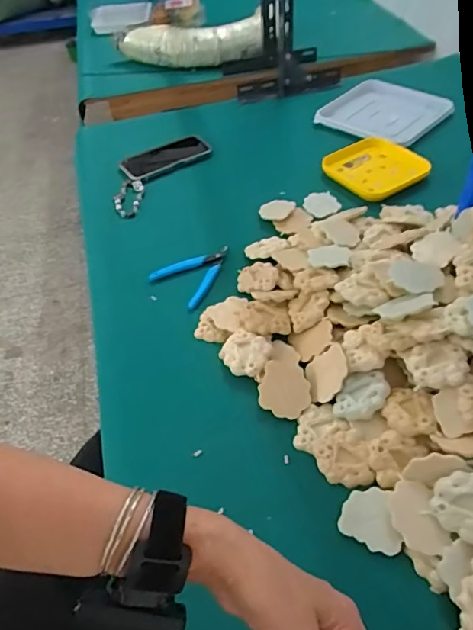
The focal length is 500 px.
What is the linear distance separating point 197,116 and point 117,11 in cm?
69.4

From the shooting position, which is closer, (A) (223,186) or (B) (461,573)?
(B) (461,573)

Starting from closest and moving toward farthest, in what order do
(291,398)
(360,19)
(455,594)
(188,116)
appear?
1. (455,594)
2. (291,398)
3. (188,116)
4. (360,19)

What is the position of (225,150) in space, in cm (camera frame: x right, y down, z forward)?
(-2.1, -31.4, 94.9)

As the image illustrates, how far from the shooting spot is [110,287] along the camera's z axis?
0.709 meters

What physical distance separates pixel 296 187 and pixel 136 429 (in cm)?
49.0

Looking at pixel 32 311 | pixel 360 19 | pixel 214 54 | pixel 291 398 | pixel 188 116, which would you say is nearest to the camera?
pixel 291 398

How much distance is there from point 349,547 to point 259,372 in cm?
20.5

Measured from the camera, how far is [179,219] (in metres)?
0.808

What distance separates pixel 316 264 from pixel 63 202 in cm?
173.4

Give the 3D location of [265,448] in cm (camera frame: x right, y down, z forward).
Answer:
(3.1, 14.2, 53.1)

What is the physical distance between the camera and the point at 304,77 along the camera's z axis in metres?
1.094

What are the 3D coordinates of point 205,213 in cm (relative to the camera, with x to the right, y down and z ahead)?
(-5.0, -16.4, 80.2)

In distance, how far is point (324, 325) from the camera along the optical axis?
59.3 cm

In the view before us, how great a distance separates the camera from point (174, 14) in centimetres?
141.4

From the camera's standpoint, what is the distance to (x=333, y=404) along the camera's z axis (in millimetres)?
546

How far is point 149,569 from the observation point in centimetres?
29.7

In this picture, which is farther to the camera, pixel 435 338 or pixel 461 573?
pixel 435 338

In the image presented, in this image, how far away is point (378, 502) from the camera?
0.469 metres

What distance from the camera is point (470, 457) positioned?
46.0cm

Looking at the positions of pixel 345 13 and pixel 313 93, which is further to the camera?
pixel 345 13

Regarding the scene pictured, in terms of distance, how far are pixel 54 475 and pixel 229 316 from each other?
14.17 inches

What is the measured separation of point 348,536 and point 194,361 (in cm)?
26.4
